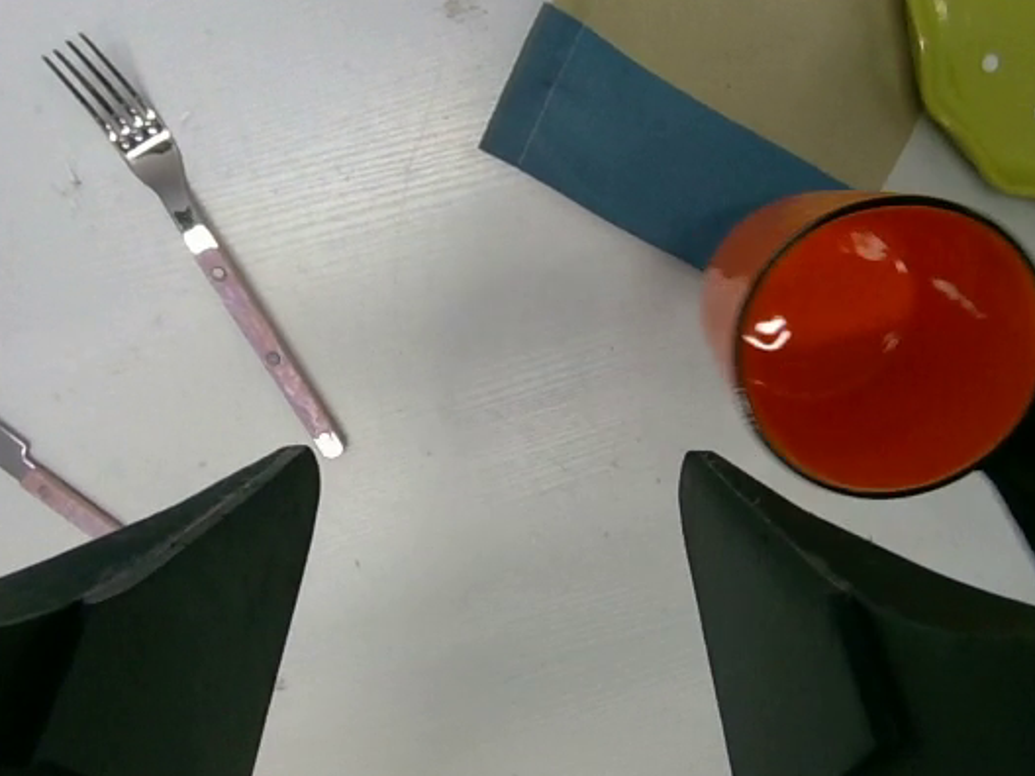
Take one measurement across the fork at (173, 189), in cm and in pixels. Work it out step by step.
True span ≈ 19.4 cm
Edges: (67, 39), (325, 404)
Apparent span = √((325 - 67)² + (404 - 39)²) = 447 px
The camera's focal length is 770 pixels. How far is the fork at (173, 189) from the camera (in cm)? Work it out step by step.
Distance from the camera = focal length · true span / apparent span = 770 · 19.4 / 447 = 33.4 cm
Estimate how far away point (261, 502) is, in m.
0.118
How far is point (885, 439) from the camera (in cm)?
24.8
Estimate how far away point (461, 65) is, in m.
0.341
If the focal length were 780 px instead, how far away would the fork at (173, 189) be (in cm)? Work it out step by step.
Distance from the camera = focal length · true span / apparent span = 780 · 19.4 / 447 = 33.9 cm
